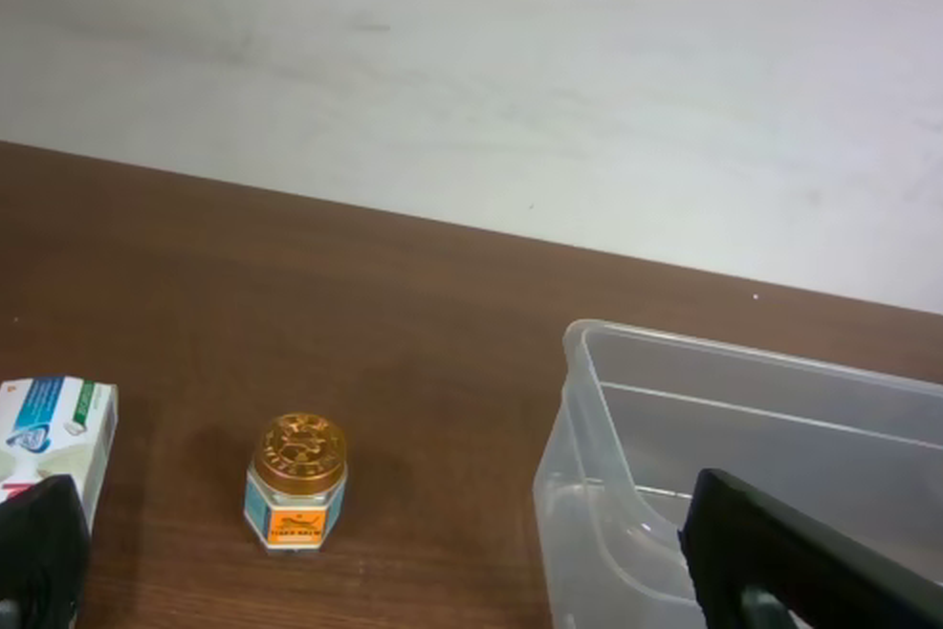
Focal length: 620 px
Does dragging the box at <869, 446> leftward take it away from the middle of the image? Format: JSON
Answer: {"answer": "no"}
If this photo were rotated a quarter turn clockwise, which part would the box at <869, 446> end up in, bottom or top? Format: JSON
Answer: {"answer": "bottom"}
